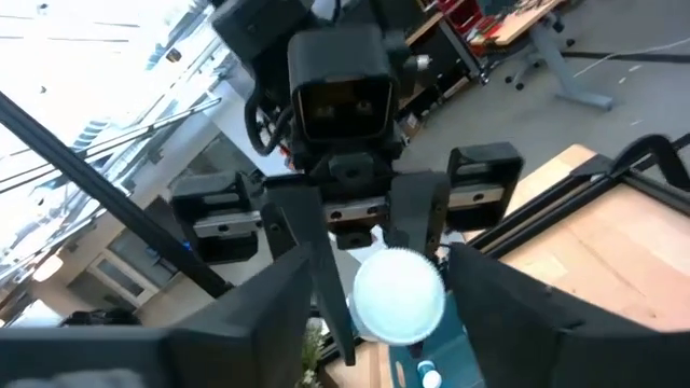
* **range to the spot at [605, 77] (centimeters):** 240.8
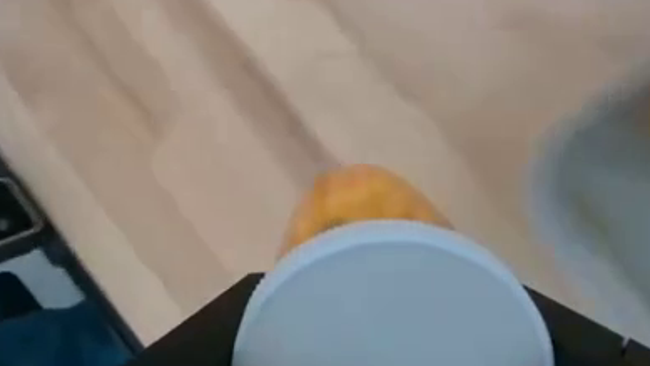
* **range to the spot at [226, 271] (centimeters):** 30.3
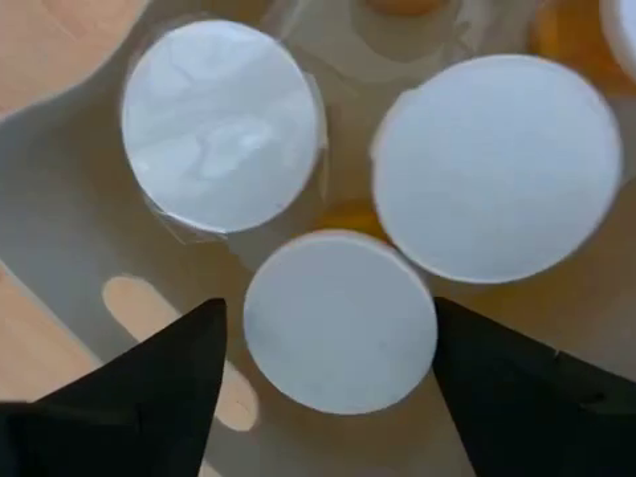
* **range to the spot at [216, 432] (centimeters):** 20.2
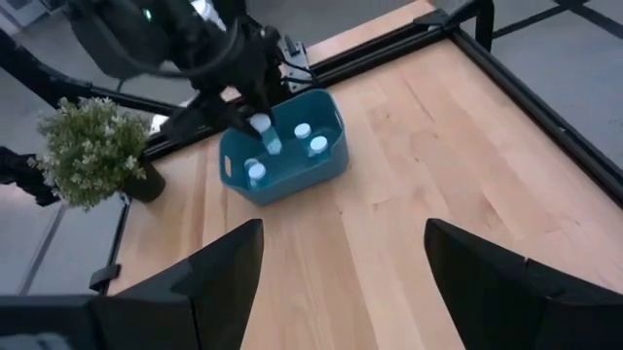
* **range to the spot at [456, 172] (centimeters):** 43.4
